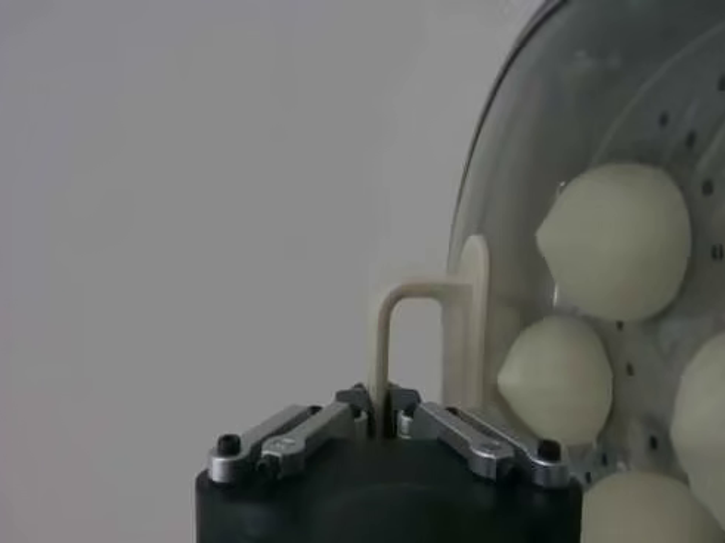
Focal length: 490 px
The distance between the lens and the cover at x=578, y=222 is 0.229 m.
The distance between the lens and the surface at x=634, y=295 is 0.222 m.
The distance between the lens and the surface at x=291, y=104 is 0.491 m.
The distance between the lens and the surface at x=71, y=71 is 0.480 m.
The distance between the lens and the surface at x=145, y=163 is 0.491 m.
